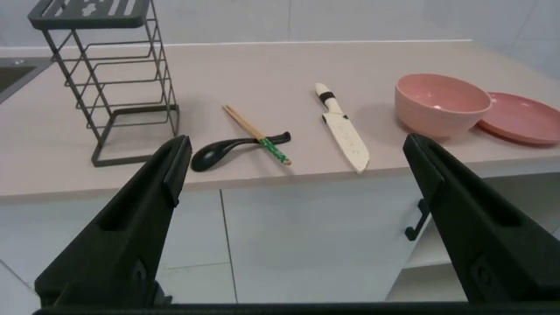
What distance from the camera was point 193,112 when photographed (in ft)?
1.803

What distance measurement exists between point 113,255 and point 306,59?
78.6 centimetres

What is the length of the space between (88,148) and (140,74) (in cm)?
29.6

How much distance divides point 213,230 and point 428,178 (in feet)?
1.420

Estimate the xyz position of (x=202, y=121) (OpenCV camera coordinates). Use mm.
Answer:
(-139, -77, 527)

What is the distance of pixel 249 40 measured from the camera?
0.883m

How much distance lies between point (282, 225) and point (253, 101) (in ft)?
0.847

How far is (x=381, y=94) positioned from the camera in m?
0.628

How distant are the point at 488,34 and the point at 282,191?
1000mm

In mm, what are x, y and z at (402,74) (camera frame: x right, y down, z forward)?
(311, -222, 718)

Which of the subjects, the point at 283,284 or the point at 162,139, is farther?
the point at 283,284

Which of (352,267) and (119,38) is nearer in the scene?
(352,267)

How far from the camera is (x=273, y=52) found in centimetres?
81.7

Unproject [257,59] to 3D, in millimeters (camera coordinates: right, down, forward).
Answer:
(-55, -277, 771)

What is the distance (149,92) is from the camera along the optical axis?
0.614 meters

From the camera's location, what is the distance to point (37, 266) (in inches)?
20.34

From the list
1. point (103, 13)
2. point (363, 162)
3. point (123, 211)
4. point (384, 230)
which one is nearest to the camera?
point (123, 211)

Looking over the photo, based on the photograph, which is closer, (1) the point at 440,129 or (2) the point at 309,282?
(1) the point at 440,129

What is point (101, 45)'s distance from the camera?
82.5 cm

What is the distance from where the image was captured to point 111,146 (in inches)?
18.29

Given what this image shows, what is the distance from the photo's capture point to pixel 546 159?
0.466m

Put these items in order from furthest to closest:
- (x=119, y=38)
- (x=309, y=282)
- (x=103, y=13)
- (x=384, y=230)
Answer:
(x=119, y=38) > (x=309, y=282) > (x=384, y=230) > (x=103, y=13)

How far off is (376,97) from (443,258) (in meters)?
0.451
